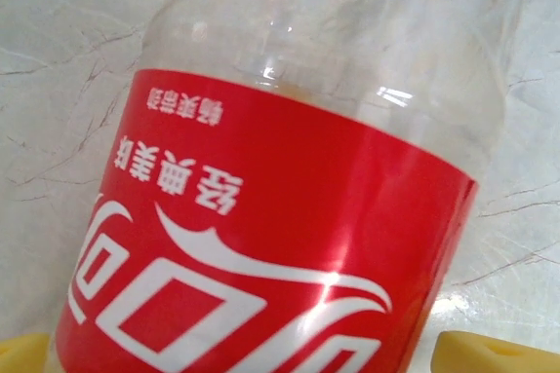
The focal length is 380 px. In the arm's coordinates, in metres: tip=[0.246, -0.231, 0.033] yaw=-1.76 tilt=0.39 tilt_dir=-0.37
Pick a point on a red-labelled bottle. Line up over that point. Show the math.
Red-labelled bottle: pixel (267, 257)
Where the gripper would land: (241, 330)
Offset right in the image ≈ 0.002 m
Offset up in the image ≈ 0.029 m
Image right, in the arm's axes = (cos(yaw), sin(yaw)) = (cos(-1.76), sin(-1.76)) = (-0.188, -0.982)
Image up, in the arm's axes = (-sin(yaw), cos(yaw)) = (0.982, -0.188)
Move = offset right × image right + offset up × image up = 0.002 × (-0.188, -0.982) + 0.029 × (0.982, -0.188) = (0.028, -0.007) m
Target = tip + move = (0.246, -0.231) + (0.028, -0.007) = (0.274, -0.238) m
Distance to move = √(0.028² + (-0.007)²) = 0.029 m
Lined up already (within 0.02 m)? 0.029 ≥ 0.02, so no
